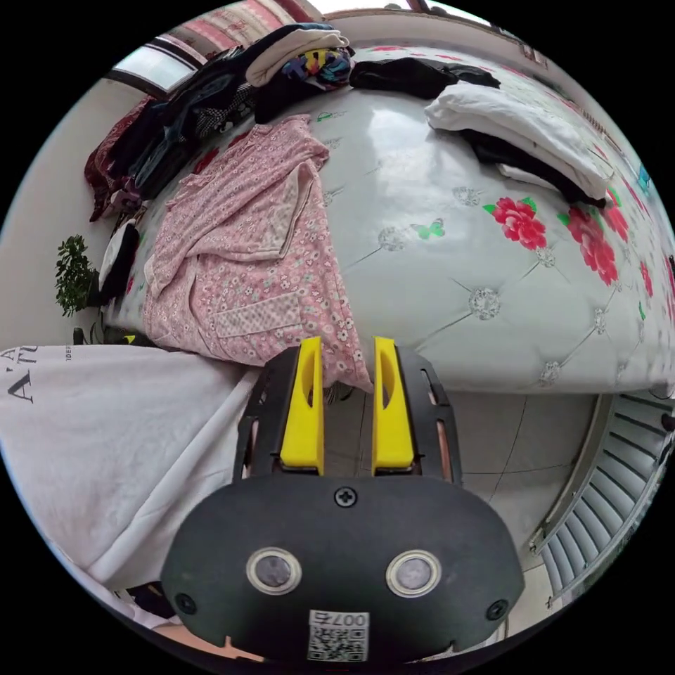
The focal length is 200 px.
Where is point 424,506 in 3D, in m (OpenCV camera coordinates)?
(0.023, 0.044, 0.039)

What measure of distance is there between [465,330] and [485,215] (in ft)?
0.459

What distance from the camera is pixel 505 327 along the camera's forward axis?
0.498 feet

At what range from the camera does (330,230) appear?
21.1 cm

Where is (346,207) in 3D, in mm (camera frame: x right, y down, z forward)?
(8, -166, 208)

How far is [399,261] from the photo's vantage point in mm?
186

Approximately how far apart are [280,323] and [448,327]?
7.06 inches

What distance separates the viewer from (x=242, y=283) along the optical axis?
0.240 metres

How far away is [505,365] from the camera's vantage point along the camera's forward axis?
154mm

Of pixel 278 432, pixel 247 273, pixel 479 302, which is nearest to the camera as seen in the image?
pixel 278 432

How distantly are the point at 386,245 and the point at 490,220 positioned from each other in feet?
0.423

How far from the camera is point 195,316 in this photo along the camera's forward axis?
0.272 metres

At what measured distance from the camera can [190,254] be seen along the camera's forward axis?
278mm

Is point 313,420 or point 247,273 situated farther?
point 247,273

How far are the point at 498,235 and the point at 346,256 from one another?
175mm

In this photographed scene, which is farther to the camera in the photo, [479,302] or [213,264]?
[213,264]

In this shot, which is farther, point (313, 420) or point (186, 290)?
point (186, 290)

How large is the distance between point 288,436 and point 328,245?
19.9 cm

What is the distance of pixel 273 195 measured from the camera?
242 millimetres

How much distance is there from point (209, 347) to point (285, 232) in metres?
0.209

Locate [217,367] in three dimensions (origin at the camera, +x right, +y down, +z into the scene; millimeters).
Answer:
(-214, 41, 306)

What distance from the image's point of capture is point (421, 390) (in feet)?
0.262

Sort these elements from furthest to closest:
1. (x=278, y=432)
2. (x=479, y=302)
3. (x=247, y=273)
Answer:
(x=247, y=273)
(x=479, y=302)
(x=278, y=432)
